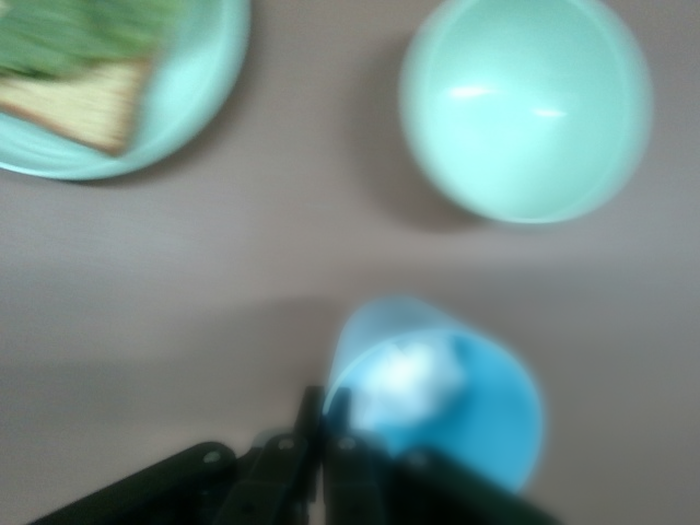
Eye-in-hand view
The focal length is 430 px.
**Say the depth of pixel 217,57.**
10.0 in

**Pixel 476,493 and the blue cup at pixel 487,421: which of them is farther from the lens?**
The blue cup at pixel 487,421

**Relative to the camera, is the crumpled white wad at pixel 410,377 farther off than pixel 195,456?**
Yes

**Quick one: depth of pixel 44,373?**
10.1 in

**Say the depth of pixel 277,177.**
10.6 in

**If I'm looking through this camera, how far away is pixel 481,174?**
10.9 in

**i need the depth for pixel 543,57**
10.7 in

